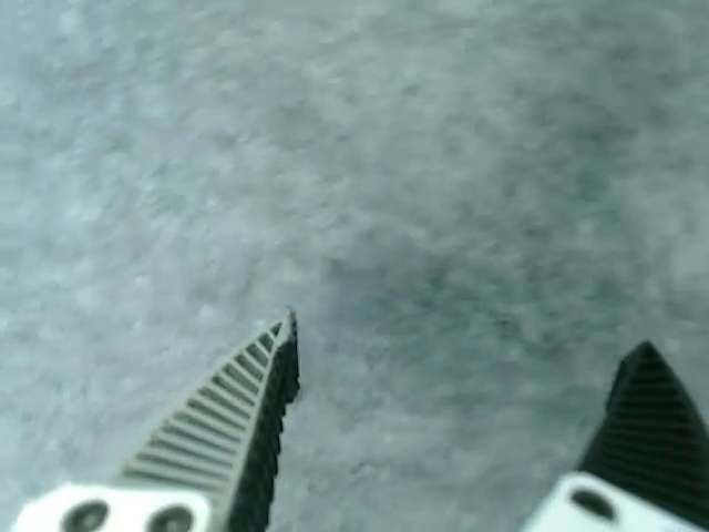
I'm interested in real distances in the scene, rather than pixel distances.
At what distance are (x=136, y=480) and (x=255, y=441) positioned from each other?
0.020m

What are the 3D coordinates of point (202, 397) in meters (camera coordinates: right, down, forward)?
(-0.028, 0.026, 0.099)

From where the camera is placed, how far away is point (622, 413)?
0.314 feet

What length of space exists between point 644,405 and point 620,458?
0.63 inches

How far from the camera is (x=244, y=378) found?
4.10 inches

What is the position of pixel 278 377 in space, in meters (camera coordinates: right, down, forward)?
(-0.015, 0.026, 0.112)

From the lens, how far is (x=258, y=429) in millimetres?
95

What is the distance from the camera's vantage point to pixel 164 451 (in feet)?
0.285

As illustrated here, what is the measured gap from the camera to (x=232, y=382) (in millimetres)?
102

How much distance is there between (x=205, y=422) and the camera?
0.093 m

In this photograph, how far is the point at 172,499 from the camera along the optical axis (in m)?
0.072

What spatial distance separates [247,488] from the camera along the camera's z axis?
87 mm

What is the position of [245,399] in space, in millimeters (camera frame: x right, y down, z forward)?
(-20, 27, 100)

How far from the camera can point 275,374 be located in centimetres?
11.2
